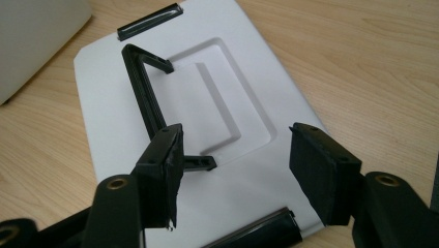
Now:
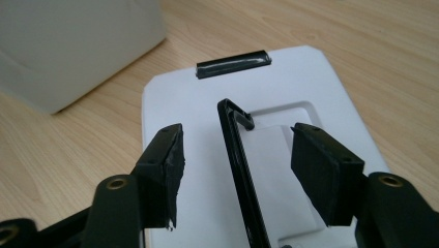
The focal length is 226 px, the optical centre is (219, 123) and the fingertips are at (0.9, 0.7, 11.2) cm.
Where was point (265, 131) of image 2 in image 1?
[182, 71]
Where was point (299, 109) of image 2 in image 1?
[213, 46]
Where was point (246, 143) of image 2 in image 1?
[165, 85]
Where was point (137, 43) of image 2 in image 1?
[63, 24]
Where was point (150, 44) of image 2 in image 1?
[78, 24]
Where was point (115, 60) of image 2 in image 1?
[46, 44]
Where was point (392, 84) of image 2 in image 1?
[300, 9]
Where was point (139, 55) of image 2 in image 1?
[70, 36]
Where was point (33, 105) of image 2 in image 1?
out of view
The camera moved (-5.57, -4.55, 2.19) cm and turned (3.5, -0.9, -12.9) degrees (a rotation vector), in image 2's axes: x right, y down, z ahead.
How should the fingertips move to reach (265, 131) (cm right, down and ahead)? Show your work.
In image 1: (182, 71)
Lens distortion: small
With the camera's turn undone = (182, 71) rotated by (-3.5, 0.9, 12.9) degrees = (197, 79)
Parallax in x = 197 - 265 = -68 px
Pixels from centre = 197 - 219 = -22 px
Depth = (focal length * move right - pixels from centre * move ahead) / parallax = (226 * (-5.57) - (-22) * 2.19) / (-68) = (-1258.82 - (-48.18)) / (-68) = -1210.64 / (-68) = 17.8 cm
Right of the camera = (x - centre x) * depth / focal length = (265 - 219) * 17.8 / 226 = 3.6 cm
Down from the camera = (y - centre y) * depth / focal length = (131 - 123) * 17.8 / 226 = 0.6 cm
From the fingertips = (right, down, depth) - fingertips = (3.6, 0.6, 17.8) - (0.9, 0.7, 11.2) = (2.7, -0.1, 6.6) cm
Is that point where the fingertips would close? no
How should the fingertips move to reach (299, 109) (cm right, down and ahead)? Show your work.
In image 1: (213, 46)
Lens distortion: small
With the camera's turn undone = (213, 46) rotated by (-3.5, 0.9, 12.9) degrees = (232, 62)
Parallax in x = 232 - 299 = -67 px
Pixels from centre = 232 - 219 = 13 px
Depth = (focal length * move right - pixels from centre * move ahead) / parallax = (226 * (-5.57) - 13 * 2.19) / (-67) = (-1258.82 - 28.47) / (-67) = -1287.29 / (-67) = 19.2 cm
Right of the camera = (x - centre x) * depth / focal length = (299 - 219) * 19.2 / 226 = 6.8 cm
Down from the camera = (y - centre y) * depth / focal length = (109 - 123) * 19.2 / 226 = -1.2 cm
From the fingertips = (right, down, depth) - fingertips = (6.8, -1.2, 19.2) - (0.9, 0.7, 11.2) = (5.9, -1.9, 8.0) cm
Is that point where the fingertips would close? no
